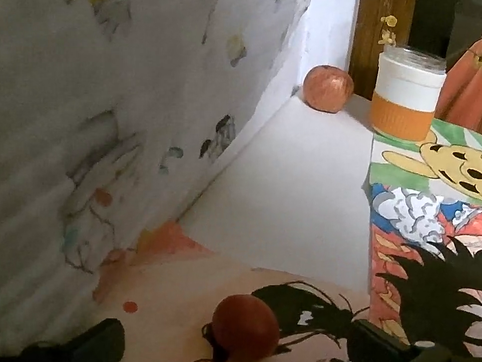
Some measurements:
Q: Let's figure out how wide the reddish fruit at (244, 323) is. Give it in centimeters. Number only.
A: 3.0
Q: What is the distance between the camera and the reddish fruit at (244, 323), in centimeters? Number only.
A: 15.6
